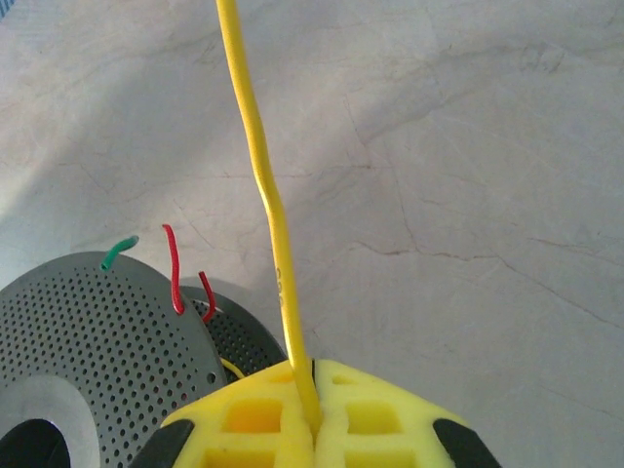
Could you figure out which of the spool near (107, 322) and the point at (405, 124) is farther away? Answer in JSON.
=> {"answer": "point at (405, 124)"}
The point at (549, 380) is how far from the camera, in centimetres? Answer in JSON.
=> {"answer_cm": 14.7}
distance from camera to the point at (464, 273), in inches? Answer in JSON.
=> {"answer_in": 6.9}
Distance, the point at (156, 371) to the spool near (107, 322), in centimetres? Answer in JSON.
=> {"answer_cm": 3.5}
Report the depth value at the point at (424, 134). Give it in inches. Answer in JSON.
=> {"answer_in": 8.2}
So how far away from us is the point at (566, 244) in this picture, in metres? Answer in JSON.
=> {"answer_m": 0.162}
